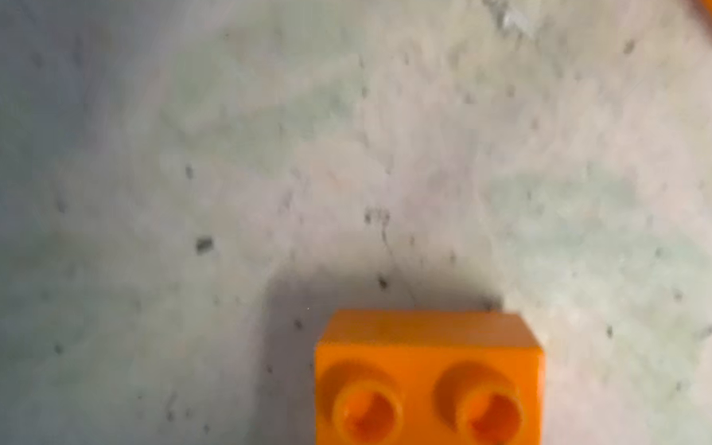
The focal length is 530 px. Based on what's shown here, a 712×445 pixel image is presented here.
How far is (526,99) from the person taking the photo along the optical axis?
0.08 metres

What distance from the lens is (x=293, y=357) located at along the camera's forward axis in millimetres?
90

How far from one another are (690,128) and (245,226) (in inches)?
2.94

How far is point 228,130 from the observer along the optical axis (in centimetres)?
8.5

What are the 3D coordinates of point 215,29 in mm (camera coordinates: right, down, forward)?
(-20, -26, 83)

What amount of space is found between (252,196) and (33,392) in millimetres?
45

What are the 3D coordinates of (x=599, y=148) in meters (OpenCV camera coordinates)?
(0.040, -0.011, 0.084)

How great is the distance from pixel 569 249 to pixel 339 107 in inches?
1.73

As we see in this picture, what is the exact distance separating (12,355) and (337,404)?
5.4 cm

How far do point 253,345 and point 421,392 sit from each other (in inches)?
1.20

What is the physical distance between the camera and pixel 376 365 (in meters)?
0.07

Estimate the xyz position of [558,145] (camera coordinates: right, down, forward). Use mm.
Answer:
(33, -12, 84)

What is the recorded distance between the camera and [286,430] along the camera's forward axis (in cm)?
9.2

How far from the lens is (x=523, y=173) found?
0.279ft

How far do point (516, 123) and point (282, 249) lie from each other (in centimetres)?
4.2

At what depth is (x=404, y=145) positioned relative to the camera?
0.278 feet

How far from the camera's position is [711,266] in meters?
0.09

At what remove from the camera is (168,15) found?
3.27 inches
